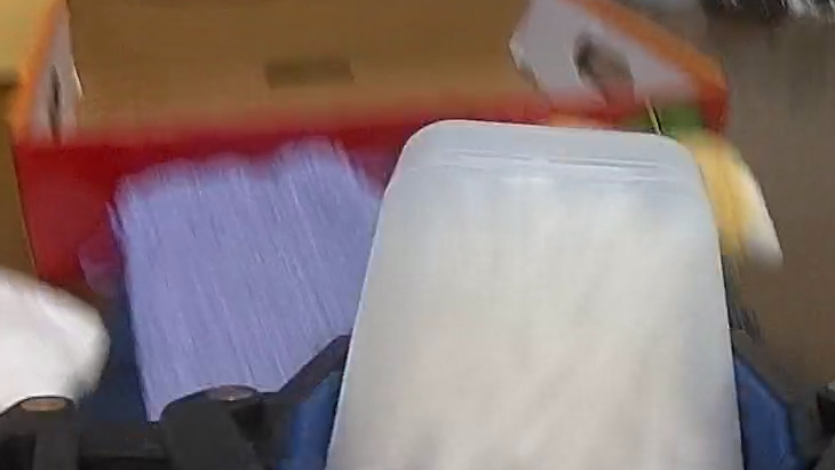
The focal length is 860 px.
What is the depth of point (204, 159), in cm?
30.5
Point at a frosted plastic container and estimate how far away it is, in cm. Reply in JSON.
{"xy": [539, 422], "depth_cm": 11.4}
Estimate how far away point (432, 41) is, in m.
0.575
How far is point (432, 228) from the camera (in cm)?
14.0
